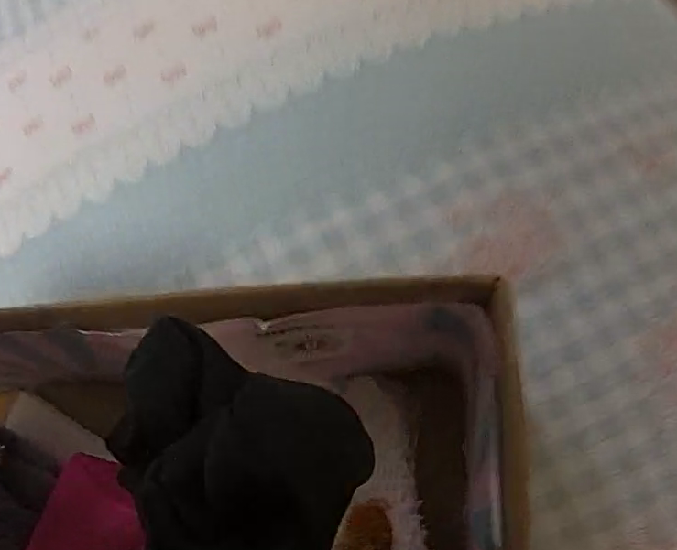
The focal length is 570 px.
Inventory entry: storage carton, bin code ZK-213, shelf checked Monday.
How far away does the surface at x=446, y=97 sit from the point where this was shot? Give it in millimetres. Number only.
263
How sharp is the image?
Soft and somewhat blurry
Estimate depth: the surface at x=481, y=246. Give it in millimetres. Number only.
235
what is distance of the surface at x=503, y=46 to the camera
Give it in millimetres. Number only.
273
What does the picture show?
An open cardboard box holding bunched black cloth and other items sits on a pastel checked fabric with a scalloped trim.
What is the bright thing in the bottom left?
A piece of magenta cloth
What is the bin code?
ZK-213
